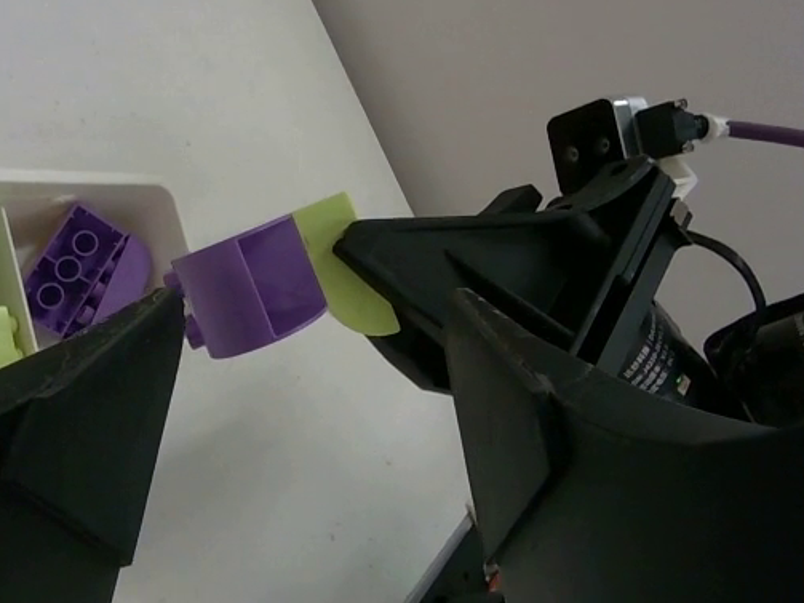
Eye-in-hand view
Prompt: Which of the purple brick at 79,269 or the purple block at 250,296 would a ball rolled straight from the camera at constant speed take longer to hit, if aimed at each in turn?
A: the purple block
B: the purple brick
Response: B

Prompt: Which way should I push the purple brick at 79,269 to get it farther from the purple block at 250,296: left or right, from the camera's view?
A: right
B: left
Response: B

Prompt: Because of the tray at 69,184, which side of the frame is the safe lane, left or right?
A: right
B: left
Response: A

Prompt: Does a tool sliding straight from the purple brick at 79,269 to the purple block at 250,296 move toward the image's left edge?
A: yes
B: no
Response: B

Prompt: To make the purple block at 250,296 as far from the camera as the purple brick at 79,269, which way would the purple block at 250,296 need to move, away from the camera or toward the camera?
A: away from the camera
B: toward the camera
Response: A

